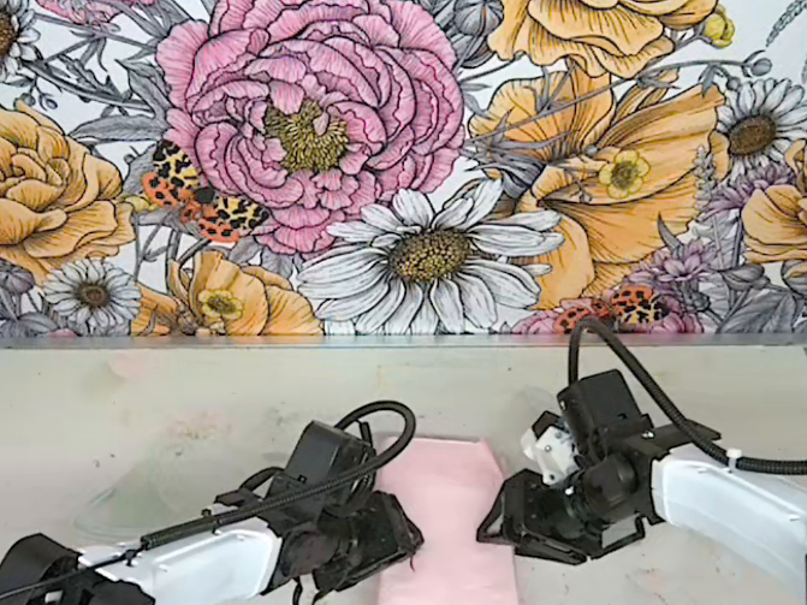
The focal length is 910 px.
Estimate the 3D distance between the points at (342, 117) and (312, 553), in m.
0.536
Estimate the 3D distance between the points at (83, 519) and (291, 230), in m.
0.436
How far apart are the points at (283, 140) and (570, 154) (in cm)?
33.8
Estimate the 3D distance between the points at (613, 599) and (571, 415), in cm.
27.4
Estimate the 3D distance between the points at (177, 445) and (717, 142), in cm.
74.0
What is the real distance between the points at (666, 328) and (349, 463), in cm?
69.1
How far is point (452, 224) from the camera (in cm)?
114.9
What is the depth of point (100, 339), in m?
1.293
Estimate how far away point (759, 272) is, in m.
1.214
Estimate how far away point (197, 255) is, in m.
1.185
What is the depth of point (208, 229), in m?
1.152
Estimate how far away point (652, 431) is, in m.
0.743
